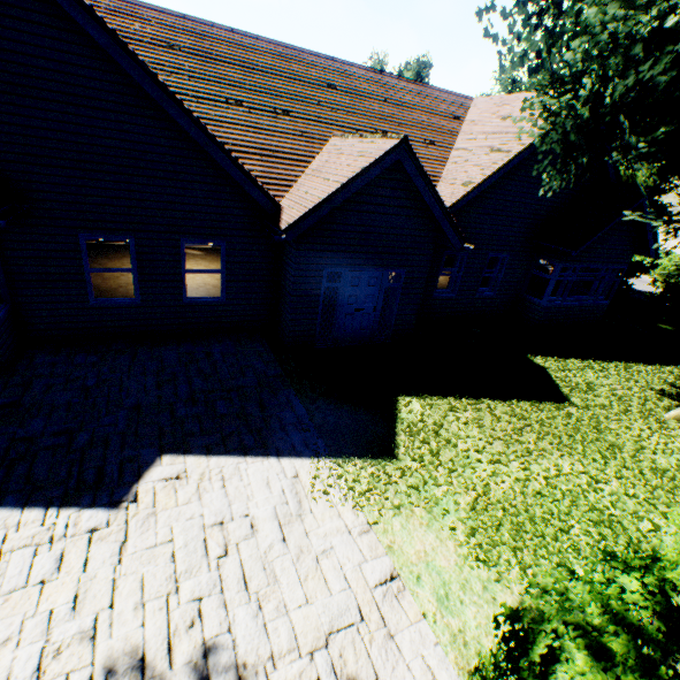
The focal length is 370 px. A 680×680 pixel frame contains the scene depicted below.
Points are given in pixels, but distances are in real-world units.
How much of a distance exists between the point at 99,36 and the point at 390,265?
7423 mm

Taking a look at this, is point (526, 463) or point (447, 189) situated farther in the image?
point (447, 189)

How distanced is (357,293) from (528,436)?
5.38m

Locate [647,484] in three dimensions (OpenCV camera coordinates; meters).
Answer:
(5.87, 2.77, 7.06)

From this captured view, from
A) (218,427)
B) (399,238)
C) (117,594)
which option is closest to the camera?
(117,594)

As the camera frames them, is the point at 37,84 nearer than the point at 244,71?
Yes

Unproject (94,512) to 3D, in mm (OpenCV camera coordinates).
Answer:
(-3335, 2347, 4956)

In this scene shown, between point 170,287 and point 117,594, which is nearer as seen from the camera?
point 117,594

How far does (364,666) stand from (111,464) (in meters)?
4.52

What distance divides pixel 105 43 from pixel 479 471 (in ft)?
33.1

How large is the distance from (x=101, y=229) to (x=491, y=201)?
1113 centimetres

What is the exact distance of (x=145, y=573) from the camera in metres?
4.36

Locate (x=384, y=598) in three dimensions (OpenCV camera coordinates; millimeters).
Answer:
(551, 3183, 4497)

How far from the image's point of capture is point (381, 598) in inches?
177

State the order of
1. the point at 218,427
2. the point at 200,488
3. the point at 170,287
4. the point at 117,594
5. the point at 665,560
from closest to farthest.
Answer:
the point at 665,560, the point at 117,594, the point at 200,488, the point at 218,427, the point at 170,287

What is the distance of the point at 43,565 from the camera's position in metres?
4.27

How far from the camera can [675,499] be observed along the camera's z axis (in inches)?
265

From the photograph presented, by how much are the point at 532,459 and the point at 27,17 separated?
11972 mm

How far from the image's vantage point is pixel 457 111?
14700 mm

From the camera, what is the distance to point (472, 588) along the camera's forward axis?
4776 mm

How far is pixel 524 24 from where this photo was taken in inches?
225

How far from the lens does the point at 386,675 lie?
150 inches

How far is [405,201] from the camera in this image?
9.47m
